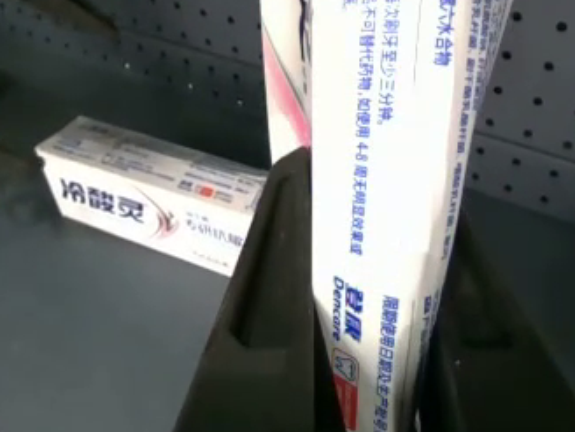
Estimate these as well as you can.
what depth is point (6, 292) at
38.6 cm
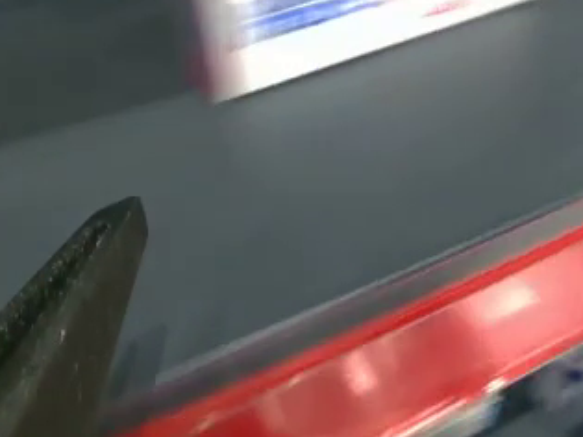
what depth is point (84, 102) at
28.4 cm
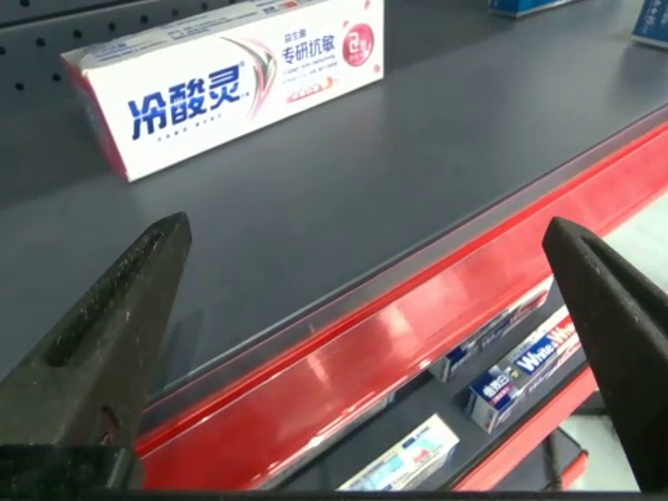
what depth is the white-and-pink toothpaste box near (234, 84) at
25.2 cm
